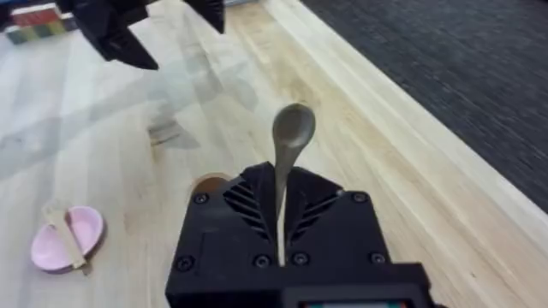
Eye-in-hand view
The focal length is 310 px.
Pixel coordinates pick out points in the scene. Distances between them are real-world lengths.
| the point at (x=478, y=192) to the point at (x=462, y=117) dist | 60.3 inches. |
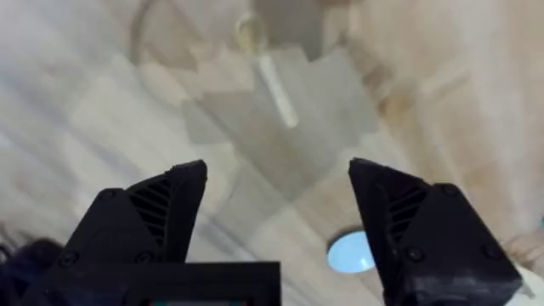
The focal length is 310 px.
| the point at (x=126, y=279) to the point at (x=264, y=120) dist | 8.5 inches. |
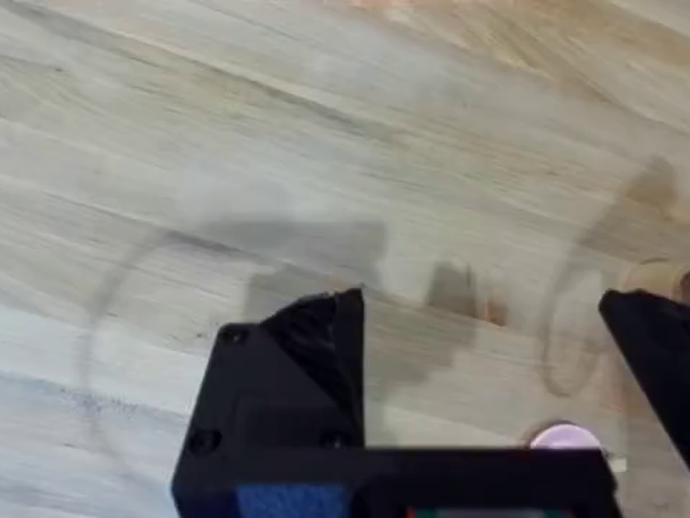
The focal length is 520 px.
| the pink plate at (x=559, y=435) to the point at (x=617, y=413) dist | 2.5 inches. |
